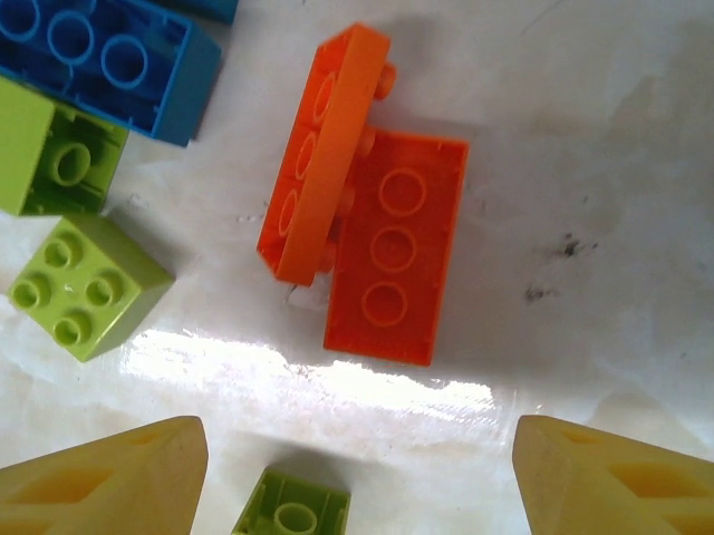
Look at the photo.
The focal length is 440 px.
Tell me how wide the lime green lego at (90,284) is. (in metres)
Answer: Just about 0.035 metres.
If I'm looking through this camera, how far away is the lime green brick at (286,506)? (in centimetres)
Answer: 13.7 centimetres or so.
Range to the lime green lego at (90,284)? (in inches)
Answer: 4.8 inches from the camera.
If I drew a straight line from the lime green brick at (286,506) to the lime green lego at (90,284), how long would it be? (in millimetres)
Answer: It's about 89 millimetres.
